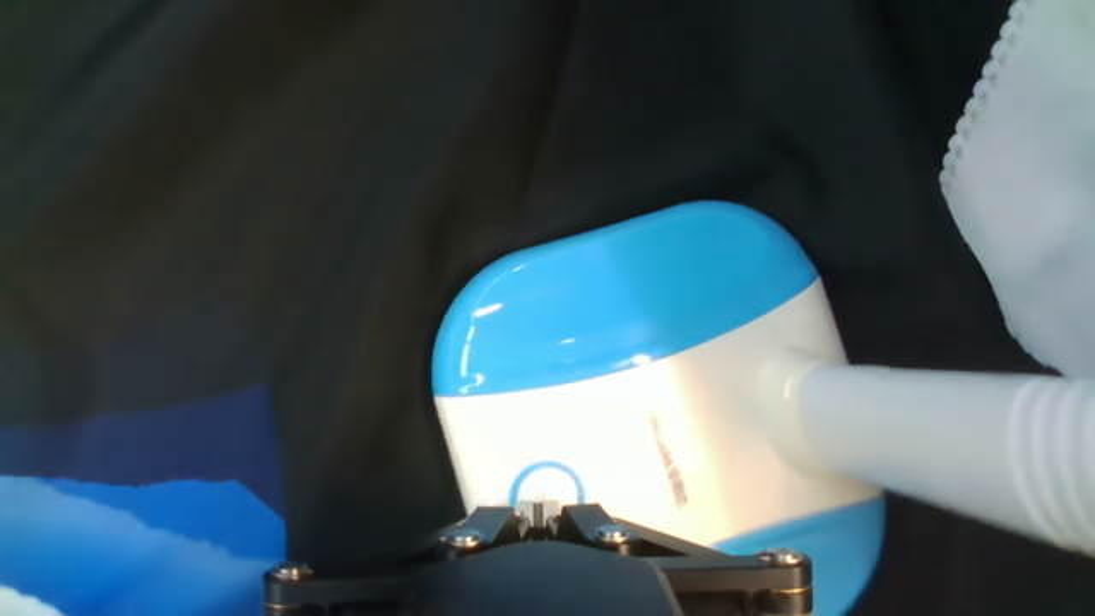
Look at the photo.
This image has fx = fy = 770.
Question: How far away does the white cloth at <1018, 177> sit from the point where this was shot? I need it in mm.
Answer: about 321 mm

